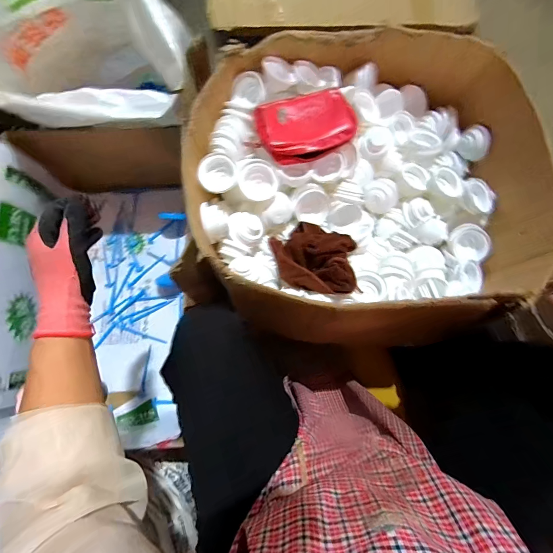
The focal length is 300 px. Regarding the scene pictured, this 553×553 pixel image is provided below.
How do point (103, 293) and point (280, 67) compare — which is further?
point (103, 293)

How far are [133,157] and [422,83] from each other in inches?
29.41

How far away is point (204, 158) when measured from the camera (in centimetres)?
56.3

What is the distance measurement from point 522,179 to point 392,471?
59.9cm

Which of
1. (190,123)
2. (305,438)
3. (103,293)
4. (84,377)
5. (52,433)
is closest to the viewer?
(52,433)

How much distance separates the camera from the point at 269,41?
0.59m

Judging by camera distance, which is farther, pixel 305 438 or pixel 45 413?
pixel 305 438

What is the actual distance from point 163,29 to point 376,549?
2.681 ft

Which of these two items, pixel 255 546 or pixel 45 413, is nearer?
pixel 255 546

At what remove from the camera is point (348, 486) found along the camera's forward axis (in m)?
0.31

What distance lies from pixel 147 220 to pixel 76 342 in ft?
2.01

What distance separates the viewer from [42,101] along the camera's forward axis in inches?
23.60

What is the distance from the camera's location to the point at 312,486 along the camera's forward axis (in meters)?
0.32

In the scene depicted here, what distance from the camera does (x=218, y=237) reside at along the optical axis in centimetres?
58.4

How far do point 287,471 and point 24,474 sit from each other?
0.879 feet

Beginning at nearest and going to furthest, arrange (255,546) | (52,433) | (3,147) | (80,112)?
(255,546) < (52,433) < (80,112) < (3,147)

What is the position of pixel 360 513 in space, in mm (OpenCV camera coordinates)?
(76, 211, 268)

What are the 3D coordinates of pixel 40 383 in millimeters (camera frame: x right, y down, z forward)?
(-239, 109, 319)

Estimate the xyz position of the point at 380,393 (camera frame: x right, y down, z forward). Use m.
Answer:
(0.276, 0.306, 0.785)

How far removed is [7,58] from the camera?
0.67 m

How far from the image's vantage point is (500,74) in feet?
1.85

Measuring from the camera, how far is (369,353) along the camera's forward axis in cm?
79.2

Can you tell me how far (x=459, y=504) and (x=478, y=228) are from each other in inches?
21.03
